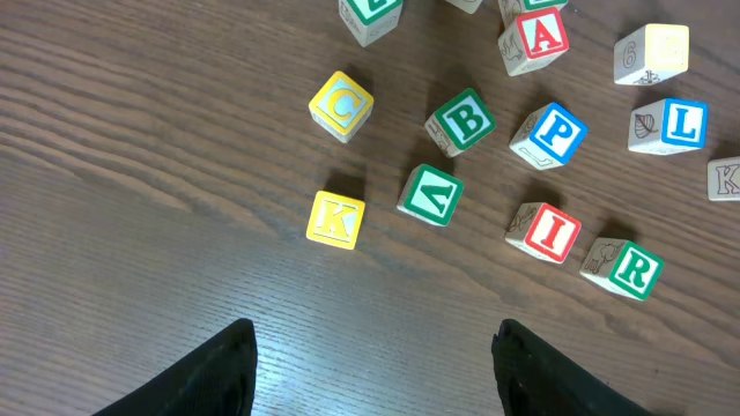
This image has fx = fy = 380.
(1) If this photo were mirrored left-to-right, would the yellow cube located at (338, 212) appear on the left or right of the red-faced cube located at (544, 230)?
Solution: right
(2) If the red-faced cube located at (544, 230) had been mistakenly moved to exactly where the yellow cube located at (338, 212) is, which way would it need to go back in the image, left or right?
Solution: right
